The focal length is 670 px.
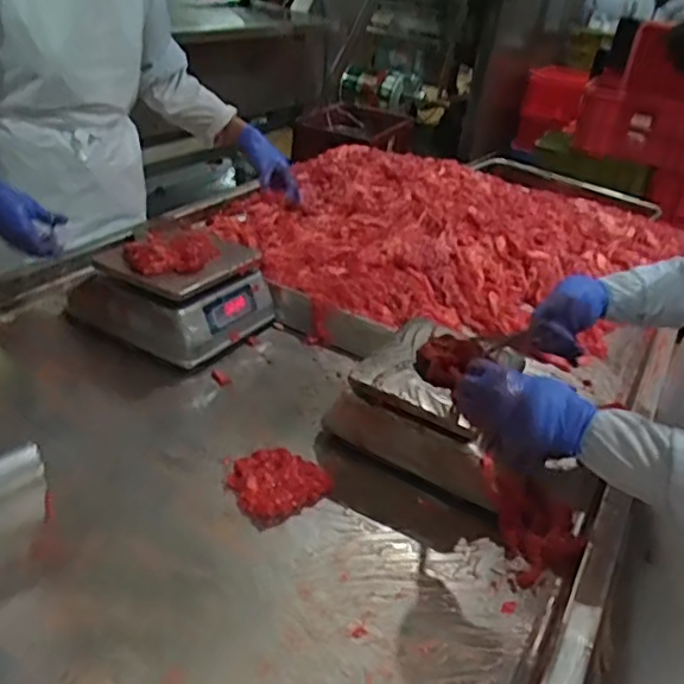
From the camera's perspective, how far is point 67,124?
117.0 cm

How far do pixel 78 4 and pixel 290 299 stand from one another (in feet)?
1.943

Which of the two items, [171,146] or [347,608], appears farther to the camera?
[171,146]

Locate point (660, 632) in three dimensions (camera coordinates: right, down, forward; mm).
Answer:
(459, 418, 966)

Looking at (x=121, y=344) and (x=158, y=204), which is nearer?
(x=121, y=344)

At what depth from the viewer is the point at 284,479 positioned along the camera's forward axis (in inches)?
32.69

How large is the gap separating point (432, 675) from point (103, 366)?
0.656m

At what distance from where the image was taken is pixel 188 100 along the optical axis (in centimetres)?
139.9

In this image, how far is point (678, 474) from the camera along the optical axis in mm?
635

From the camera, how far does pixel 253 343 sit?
1.143 m

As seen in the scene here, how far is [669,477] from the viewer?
2.097 feet

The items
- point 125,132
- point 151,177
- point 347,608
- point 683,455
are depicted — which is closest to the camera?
point 683,455

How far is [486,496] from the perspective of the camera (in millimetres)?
834

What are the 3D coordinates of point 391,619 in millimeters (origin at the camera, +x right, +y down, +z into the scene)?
(51, 289, 698)

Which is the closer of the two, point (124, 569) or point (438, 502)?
point (124, 569)

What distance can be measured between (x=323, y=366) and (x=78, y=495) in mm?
442

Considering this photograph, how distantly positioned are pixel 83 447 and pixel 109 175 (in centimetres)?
62.5

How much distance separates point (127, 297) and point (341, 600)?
0.581 meters

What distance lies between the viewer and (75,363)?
1.038 metres

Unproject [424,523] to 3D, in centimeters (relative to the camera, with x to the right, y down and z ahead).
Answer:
(10.2, 22.5, 83.3)

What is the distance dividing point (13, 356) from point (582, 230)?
48.03 inches

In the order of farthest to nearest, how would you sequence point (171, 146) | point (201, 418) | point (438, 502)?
point (171, 146) > point (201, 418) > point (438, 502)

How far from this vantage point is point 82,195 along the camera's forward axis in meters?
1.265
